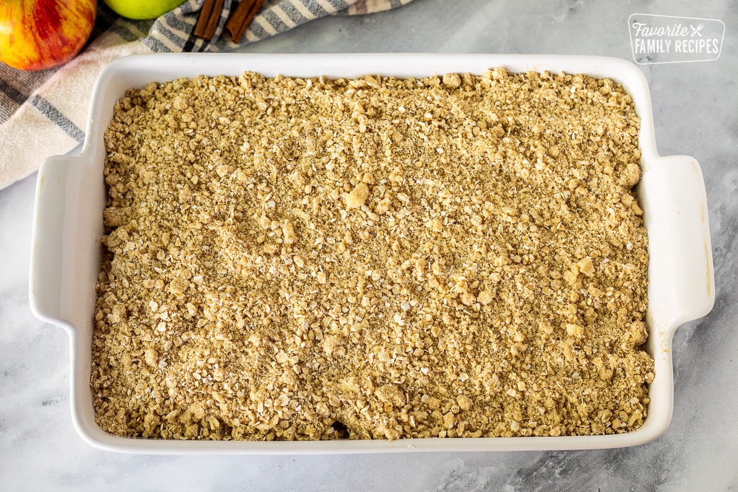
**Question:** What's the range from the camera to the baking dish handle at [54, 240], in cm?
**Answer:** 53.0 cm

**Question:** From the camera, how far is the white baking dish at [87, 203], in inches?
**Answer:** 21.8 in

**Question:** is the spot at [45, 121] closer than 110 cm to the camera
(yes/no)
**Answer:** yes

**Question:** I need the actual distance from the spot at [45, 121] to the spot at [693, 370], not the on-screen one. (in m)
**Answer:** 0.489 m

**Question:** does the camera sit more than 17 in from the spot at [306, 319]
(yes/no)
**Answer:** yes

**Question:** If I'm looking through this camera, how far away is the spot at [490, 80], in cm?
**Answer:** 58.5 cm

